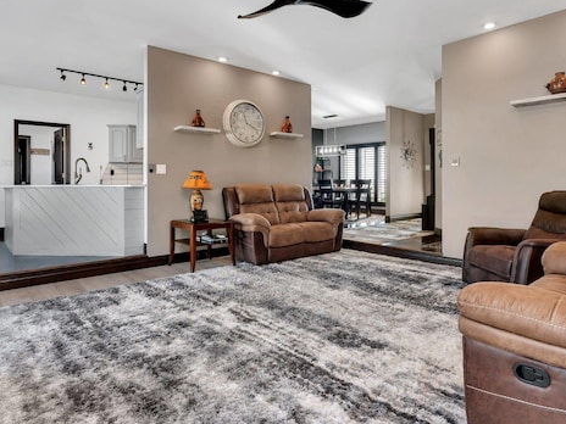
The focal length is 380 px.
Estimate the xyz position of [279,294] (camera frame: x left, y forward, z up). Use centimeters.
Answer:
(2, 349, -74)

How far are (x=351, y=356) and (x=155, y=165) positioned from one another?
3.64 m

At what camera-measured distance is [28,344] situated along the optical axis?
2.58m

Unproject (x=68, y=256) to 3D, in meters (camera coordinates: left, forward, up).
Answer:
(2.66, 5.01, -0.55)

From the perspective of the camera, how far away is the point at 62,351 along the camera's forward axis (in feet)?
8.03

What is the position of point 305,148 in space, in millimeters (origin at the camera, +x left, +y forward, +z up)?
(-396, 6385, 1086)

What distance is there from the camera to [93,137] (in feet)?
24.9

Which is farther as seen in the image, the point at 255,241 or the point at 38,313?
the point at 255,241

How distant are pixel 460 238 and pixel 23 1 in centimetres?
517

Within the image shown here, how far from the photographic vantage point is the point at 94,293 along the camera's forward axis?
3729mm

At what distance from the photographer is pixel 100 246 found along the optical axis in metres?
5.01

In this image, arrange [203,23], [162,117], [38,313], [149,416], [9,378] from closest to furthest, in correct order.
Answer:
[149,416], [9,378], [38,313], [203,23], [162,117]

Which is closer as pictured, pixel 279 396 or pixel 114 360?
pixel 279 396

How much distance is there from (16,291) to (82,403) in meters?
2.58

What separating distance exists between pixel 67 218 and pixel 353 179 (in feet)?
25.9

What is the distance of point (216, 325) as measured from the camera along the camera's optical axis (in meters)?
2.80

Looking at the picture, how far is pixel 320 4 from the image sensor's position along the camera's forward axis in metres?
3.02

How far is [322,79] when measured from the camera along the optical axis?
6.23 m

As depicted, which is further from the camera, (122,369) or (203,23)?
(203,23)

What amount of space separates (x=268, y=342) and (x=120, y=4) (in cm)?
339

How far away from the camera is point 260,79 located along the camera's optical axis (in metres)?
5.79

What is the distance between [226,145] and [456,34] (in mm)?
3303

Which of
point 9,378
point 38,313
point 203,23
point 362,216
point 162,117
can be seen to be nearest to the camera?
point 9,378
